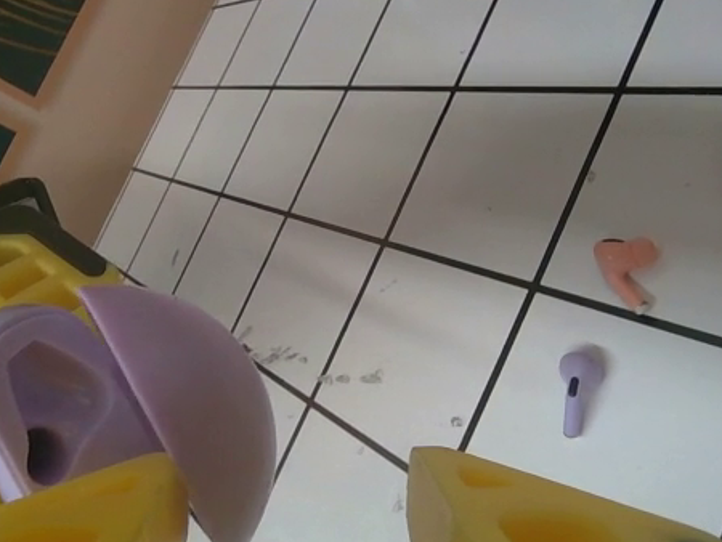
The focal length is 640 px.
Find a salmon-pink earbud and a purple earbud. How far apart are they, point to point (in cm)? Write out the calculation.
Salmon-pink earbud: pixel (629, 266), depth ≈ 24.9 cm
Purple earbud: pixel (581, 388), depth ≈ 24.1 cm
Difference in the image plane ≈ 5.2 cm
Depth difference = 24.9 − 24.1 = 0.8 cm
Total distance = √(difference in the image plane² + depth difference²) = √(5.2² + 0.8²) = 5.3 cm
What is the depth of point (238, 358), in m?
0.100
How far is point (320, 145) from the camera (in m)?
0.450
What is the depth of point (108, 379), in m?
0.094
